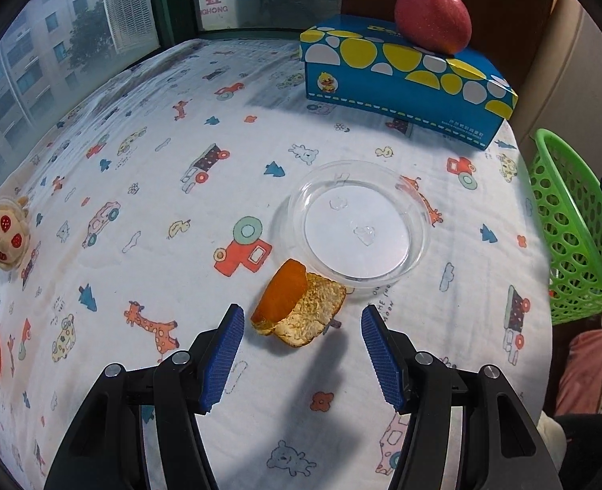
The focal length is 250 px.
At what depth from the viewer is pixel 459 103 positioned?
17.4 centimetres

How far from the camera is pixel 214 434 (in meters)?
0.10

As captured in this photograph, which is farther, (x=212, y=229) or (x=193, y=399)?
(x=212, y=229)

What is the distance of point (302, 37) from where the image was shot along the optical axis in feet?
0.57

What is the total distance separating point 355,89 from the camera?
21.5 centimetres

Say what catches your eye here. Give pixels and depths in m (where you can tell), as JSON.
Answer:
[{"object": "patterned tablecloth", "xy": [149, 197], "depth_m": 0.183}, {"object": "orange peel", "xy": [299, 308], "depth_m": 0.124}, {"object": "apple", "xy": [433, 18]}]

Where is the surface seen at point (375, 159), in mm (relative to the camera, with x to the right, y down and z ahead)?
(64, -74, 197)

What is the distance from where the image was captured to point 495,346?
118mm

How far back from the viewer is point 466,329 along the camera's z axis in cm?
12.8

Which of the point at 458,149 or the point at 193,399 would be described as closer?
the point at 193,399

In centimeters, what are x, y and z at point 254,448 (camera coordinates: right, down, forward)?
(-2.6, 11.3, 10.0)

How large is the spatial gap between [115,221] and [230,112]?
0.17 metres

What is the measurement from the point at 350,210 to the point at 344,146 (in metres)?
0.07

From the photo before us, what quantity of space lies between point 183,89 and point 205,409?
0.38m

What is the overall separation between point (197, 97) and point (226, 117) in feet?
0.28

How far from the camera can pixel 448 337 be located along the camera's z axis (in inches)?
4.99

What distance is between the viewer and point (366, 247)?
158mm

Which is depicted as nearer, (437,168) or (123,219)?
(123,219)
